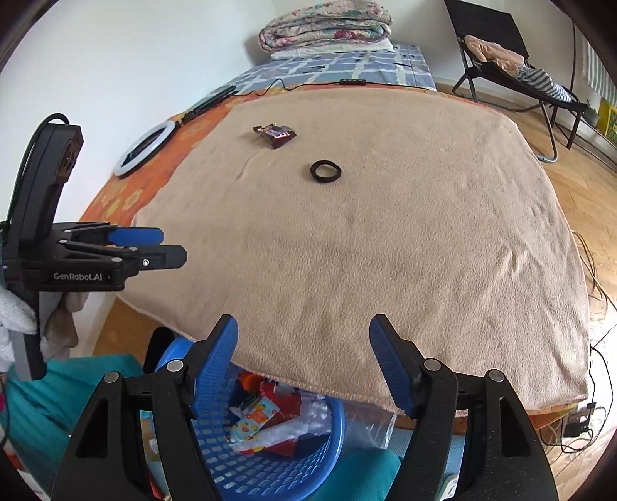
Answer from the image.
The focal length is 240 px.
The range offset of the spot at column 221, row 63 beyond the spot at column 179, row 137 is 0.360 m.
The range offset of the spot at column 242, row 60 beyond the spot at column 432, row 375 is 0.945 m.
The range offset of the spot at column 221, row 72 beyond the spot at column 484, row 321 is 0.769 m.
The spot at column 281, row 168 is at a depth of 0.307 m.
